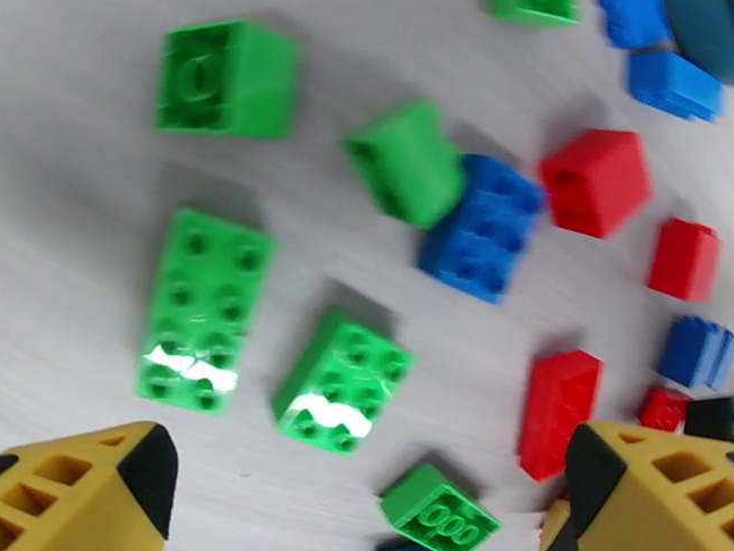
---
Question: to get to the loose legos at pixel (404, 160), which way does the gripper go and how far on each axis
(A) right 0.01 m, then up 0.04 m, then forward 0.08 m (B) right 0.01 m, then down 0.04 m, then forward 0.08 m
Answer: A

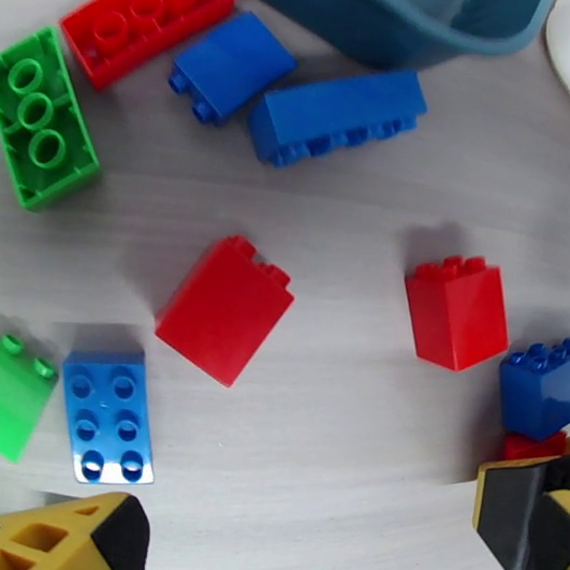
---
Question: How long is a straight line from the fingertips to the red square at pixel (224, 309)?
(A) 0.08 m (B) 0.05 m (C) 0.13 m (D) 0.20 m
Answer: A

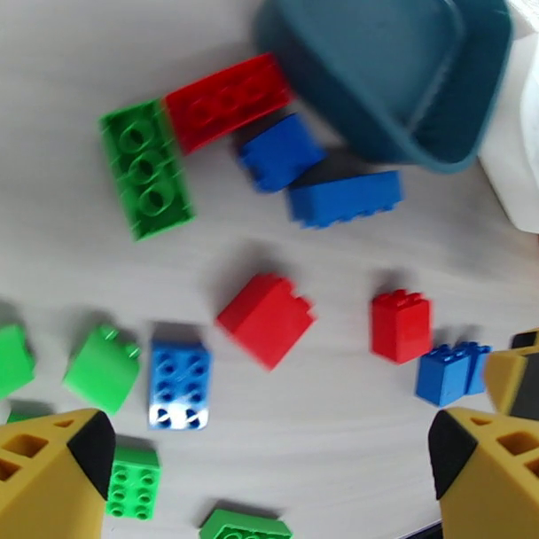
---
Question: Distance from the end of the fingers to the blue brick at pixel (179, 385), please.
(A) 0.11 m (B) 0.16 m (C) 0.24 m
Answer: A

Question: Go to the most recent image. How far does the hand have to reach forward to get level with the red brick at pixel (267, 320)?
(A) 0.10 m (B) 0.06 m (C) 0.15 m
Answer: A

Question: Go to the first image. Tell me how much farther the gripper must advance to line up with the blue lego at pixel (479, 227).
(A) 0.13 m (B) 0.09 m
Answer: B

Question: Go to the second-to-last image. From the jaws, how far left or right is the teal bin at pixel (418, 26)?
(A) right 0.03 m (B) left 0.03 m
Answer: A

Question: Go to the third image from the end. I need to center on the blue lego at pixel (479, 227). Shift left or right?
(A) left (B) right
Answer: B

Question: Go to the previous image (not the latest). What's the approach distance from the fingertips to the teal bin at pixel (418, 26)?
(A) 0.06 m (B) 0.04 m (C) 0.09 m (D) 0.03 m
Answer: C

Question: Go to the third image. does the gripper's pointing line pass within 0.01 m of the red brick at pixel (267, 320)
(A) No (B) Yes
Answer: A

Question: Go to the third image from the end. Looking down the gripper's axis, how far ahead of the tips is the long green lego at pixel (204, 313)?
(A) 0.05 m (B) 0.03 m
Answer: A

